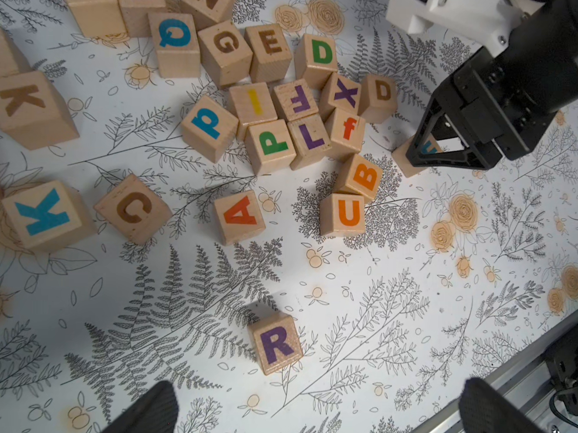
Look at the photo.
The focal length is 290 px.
- How far do I shift left or right to line up with the cube seen at (132, 208)? Report lengths in mm.
= left 114
- What's the spacing between the jaw tips and the plain-wood letter block seen at (30, 109)? Report lengths in mm.
= 217
- Using the camera on the wrist, should the hand be nudged up or down to point right at the cube seen at (132, 208)?
= up
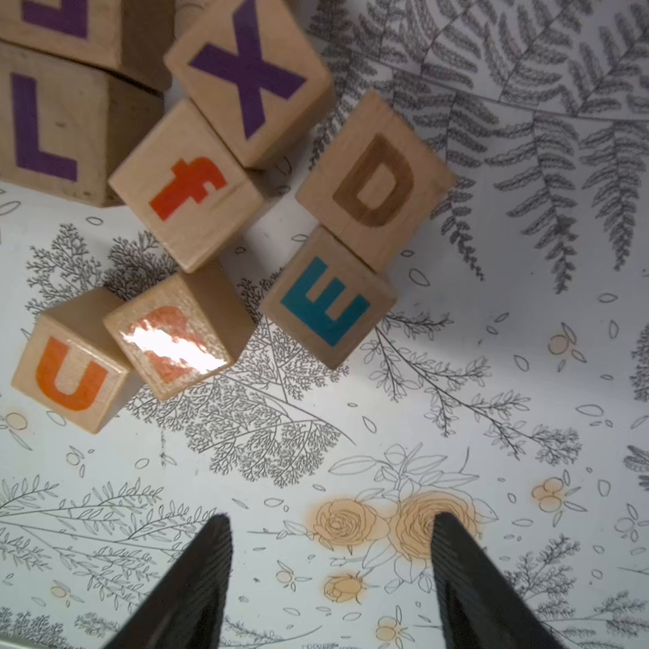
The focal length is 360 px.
- How far do I shift left or right to line up with the cube seen at (197, 199)? Report lengths in mm.
= left 34
- What's the spacing between the jaw tips and the plain-wood letter block seen at (377, 183)? Report lengths in mm.
= 85
- Using the camera on the wrist, should the hand be nudged up or down to point right at the cube seen at (197, 199)?
= up
